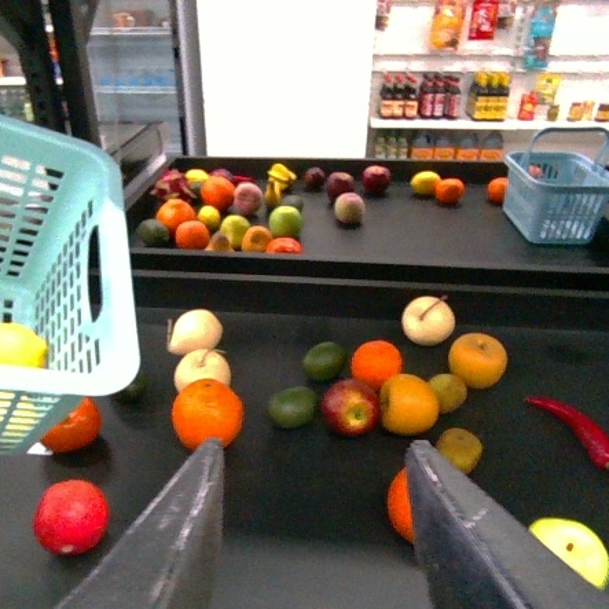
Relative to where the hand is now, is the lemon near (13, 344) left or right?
My answer: left.

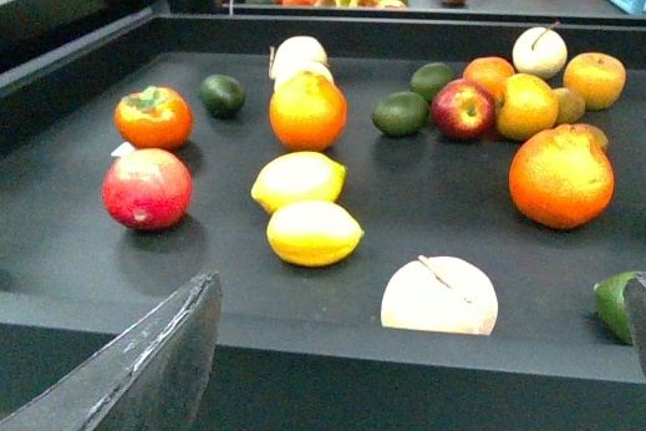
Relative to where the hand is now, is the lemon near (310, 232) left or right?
My answer: left.

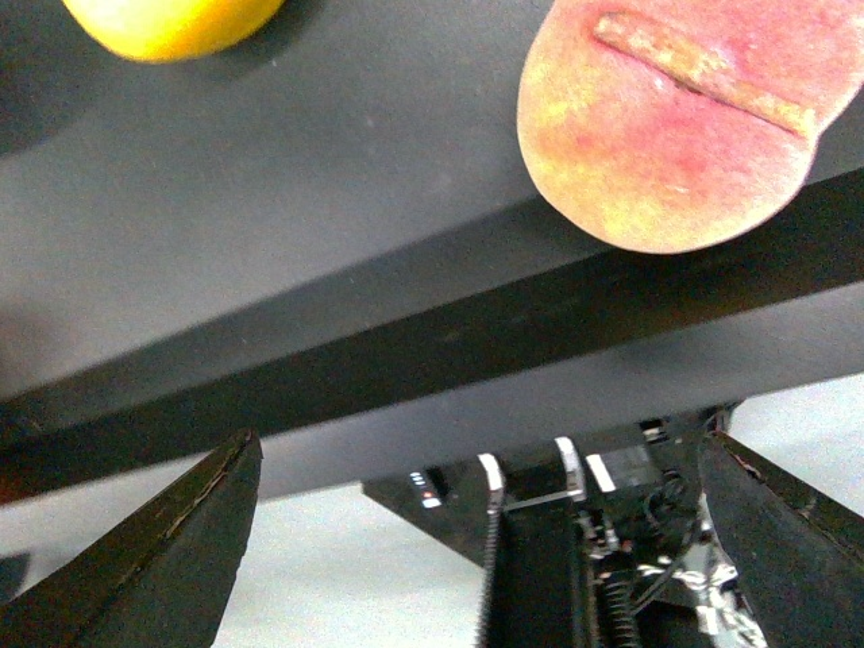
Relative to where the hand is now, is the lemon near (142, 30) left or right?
My answer: left.

